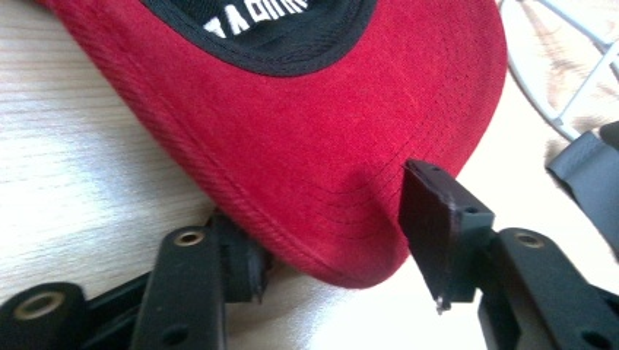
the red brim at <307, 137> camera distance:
10 centimeters
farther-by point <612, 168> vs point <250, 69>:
7 centimeters
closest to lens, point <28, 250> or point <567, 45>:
point <28, 250>
